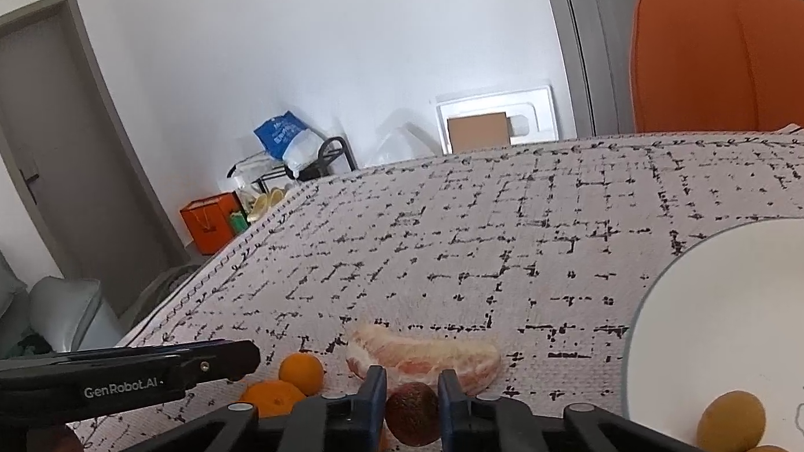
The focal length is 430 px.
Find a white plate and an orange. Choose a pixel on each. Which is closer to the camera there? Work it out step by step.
White plate: pixel (761, 311), depth: about 15.3 cm
Orange: pixel (301, 368), depth: about 21.8 cm
Compare the depths: 15.3 < 21.8
Answer: white plate
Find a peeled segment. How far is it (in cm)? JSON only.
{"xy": [410, 360], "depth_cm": 20.0}
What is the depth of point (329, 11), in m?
1.533
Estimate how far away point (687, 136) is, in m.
0.350
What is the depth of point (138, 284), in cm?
231.0
